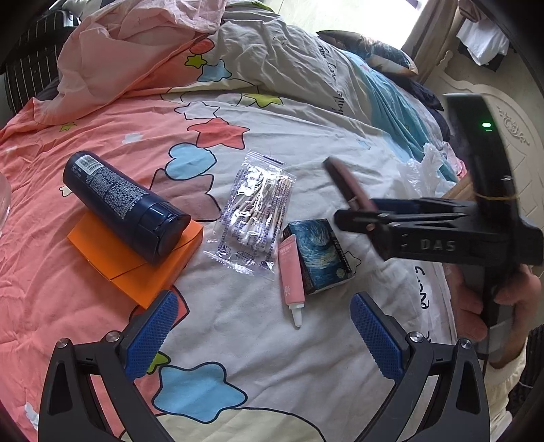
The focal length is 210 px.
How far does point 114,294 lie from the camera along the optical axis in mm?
128

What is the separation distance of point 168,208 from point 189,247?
0.116 ft

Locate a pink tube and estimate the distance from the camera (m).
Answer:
[290,275], 0.166 m

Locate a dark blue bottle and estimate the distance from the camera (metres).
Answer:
[123, 205], 0.113 metres

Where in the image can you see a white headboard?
(509, 136)

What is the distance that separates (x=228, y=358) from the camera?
0.133 metres

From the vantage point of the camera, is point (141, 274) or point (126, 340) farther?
point (141, 274)

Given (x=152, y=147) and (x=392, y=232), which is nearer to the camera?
(x=392, y=232)

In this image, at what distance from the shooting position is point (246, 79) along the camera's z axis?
1.008 feet

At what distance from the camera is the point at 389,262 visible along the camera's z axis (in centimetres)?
21.6

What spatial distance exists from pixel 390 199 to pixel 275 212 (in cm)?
12.0

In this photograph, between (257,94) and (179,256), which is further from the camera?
(257,94)

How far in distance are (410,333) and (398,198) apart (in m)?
0.291

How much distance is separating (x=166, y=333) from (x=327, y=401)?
0.145m

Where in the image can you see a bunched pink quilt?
(129, 51)

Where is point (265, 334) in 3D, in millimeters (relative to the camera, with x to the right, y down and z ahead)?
(1, 78, 148)

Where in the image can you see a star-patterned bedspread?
(237,357)

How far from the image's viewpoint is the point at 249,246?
0.571ft

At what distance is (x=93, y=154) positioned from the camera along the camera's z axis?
0.131 m

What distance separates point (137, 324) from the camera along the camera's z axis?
0.073m

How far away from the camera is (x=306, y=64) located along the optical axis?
0.314 m

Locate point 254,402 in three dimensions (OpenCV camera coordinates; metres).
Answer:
(-0.008, 0.129, 0.121)

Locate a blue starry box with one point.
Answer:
(321, 258)
